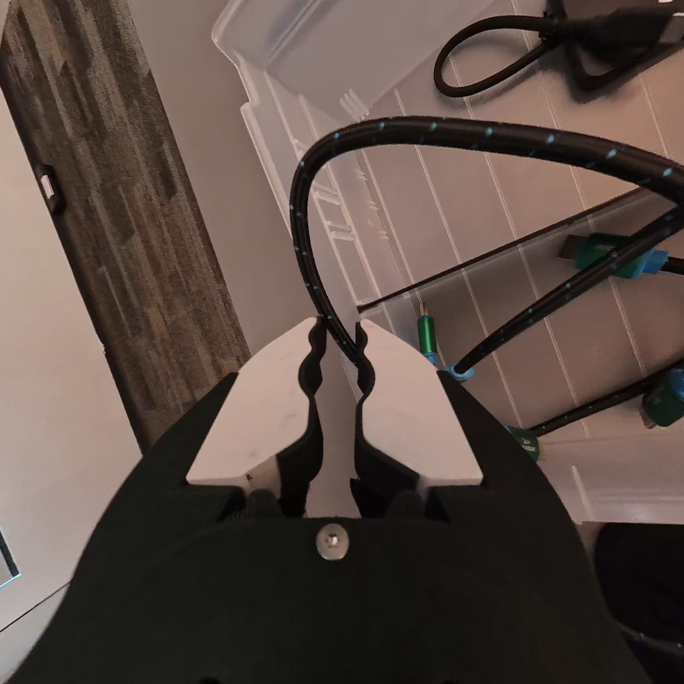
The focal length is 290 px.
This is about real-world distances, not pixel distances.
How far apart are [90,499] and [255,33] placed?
2521 millimetres

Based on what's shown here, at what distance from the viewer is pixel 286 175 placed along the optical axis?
14.0cm

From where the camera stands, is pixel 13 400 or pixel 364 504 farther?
pixel 13 400

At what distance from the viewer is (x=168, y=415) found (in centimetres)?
186.4

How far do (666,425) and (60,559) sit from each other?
102.72 inches

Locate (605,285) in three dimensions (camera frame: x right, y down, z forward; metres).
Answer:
(0.150, -0.032, 0.163)

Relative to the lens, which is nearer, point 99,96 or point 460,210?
point 460,210

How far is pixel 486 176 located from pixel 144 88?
185.4 centimetres

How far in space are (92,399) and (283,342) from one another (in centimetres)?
246.8

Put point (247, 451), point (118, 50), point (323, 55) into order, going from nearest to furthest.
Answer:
point (247, 451) < point (323, 55) < point (118, 50)

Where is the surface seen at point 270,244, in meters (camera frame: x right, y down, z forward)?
(-0.067, -0.092, 0.270)

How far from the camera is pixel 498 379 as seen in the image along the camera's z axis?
7.91 inches

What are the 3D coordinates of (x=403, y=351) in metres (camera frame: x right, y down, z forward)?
(0.022, 0.003, 0.104)

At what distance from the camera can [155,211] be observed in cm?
147.4

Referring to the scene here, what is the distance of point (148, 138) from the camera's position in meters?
1.379

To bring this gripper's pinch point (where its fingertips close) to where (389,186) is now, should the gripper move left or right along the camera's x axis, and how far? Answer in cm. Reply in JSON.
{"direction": "right", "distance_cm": 3.5}

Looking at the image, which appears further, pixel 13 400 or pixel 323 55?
pixel 13 400

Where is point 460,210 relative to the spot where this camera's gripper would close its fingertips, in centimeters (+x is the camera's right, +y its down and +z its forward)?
(7.9, -7.8, 4.5)

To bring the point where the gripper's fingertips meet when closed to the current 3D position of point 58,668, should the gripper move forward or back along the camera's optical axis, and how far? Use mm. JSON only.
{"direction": "back", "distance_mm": 105}

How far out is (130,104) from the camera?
1.389m

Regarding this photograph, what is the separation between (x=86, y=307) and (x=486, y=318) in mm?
2731

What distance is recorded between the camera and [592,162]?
0.239 feet

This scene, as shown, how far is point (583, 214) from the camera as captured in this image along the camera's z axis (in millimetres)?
151

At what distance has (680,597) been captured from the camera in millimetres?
165

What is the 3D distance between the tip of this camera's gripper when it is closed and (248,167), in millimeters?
209

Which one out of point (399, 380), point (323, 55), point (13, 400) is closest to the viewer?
point (399, 380)

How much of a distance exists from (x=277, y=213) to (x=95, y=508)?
2440 millimetres
